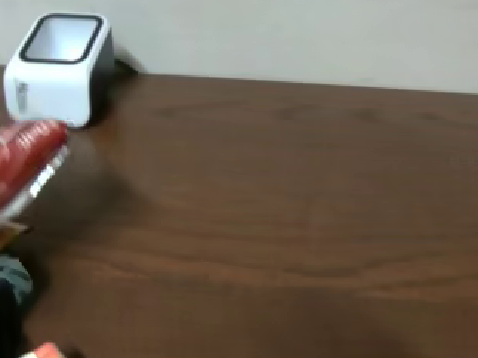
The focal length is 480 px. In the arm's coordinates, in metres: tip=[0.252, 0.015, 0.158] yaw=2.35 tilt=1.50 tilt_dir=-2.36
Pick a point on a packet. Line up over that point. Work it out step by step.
Packet: at (6, 161)
Spot straight below the gripper: below the image
Error right in the image ≈ -0.133 m
Error up in the image ≈ 0.154 m
Image right, in the arm's axes = (cos(yaw), sin(yaw)) = (cos(2.35), sin(2.35)) = (-0.703, 0.711)
Image up, in the arm's axes = (-sin(yaw), cos(yaw)) = (-0.711, -0.703)
Move = error right × image right + error up × image up = -0.133 × (-0.703, 0.711) + 0.154 × (-0.711, -0.703) = (-0.016, -0.203) m
New position = tip + move = (0.252, 0.015) + (-0.016, -0.203) = (0.236, -0.188) m
Distance to move = √((-0.016)² + (-0.203)²) = 0.204 m
Lined up already (within 0.02 m)? 0.204 ≥ 0.02, so no
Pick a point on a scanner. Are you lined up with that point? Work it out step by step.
Scanner: at (56, 64)
Spot straight below the gripper: below the image
Error right in the image ≈ -0.195 m
Error up in the image ≈ 0.382 m
Image right, in the arm's axes = (cos(yaw), sin(yaw)) = (cos(2.35), sin(2.35)) = (-0.703, 0.711)
Image up, in the arm's axes = (-sin(yaw), cos(yaw)) = (-0.711, -0.703)
Move = error right × image right + error up × image up = -0.195 × (-0.703, 0.711) + 0.382 × (-0.711, -0.703) = (-0.135, -0.407) m
New position = tip + move = (0.252, 0.015) + (-0.135, -0.407) = (0.117, -0.392) m
Distance to move = √((-0.135)² + (-0.407)²) = 0.429 m
Lined up (within 0.02 m)? 0.429 ≥ 0.02, so no
